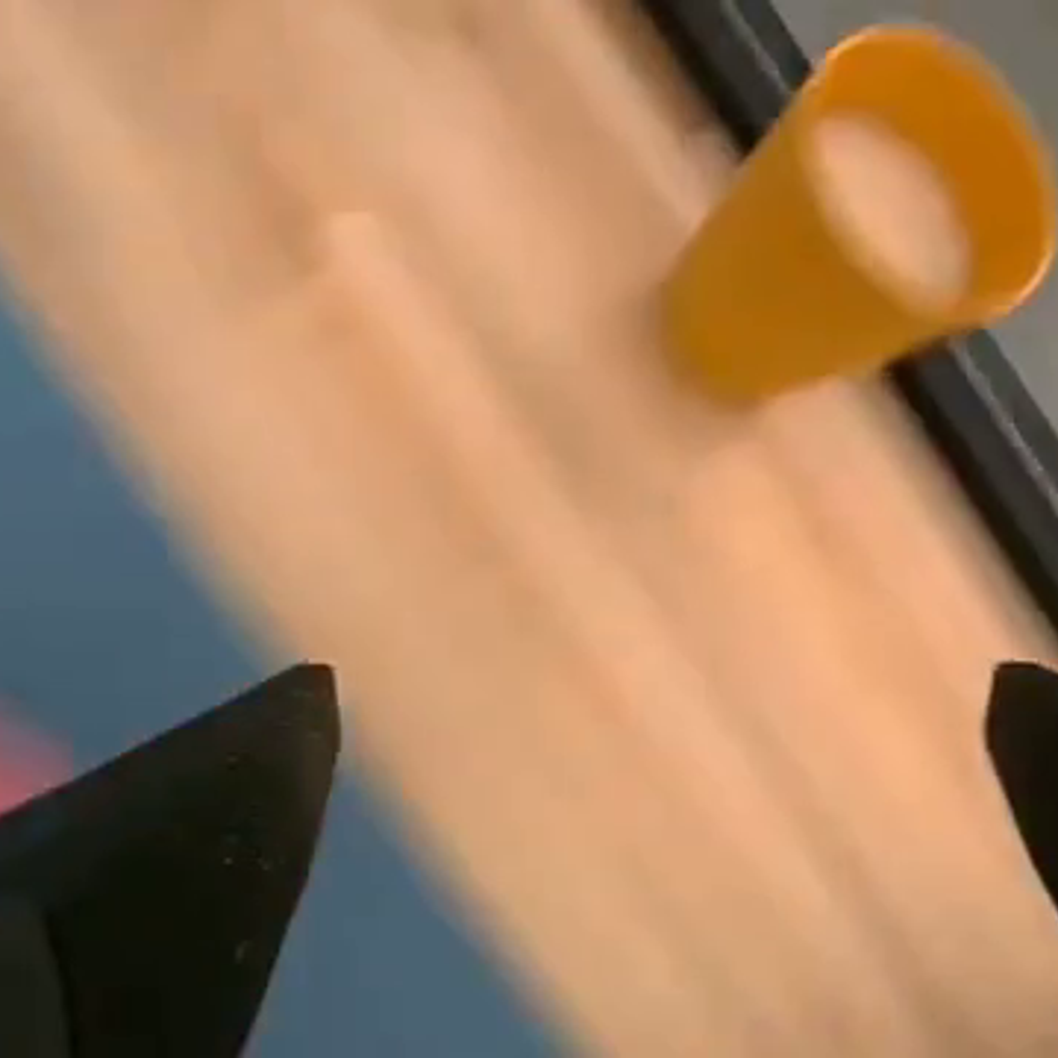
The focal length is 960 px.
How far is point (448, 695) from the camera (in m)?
0.262
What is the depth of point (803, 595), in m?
0.315
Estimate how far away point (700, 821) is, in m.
0.284
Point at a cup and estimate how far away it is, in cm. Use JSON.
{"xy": [797, 307], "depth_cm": 25.3}
